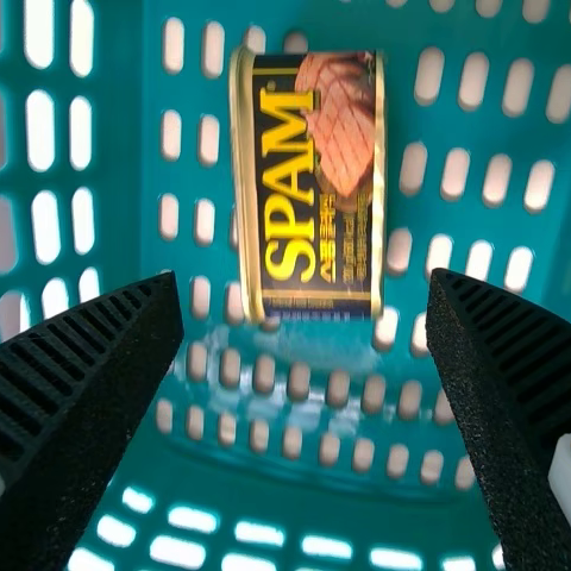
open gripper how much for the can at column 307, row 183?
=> Close to 2.0 inches.
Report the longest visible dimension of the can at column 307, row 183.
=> close to 3.5 inches
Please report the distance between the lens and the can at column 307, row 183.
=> Its depth is about 6.1 inches.
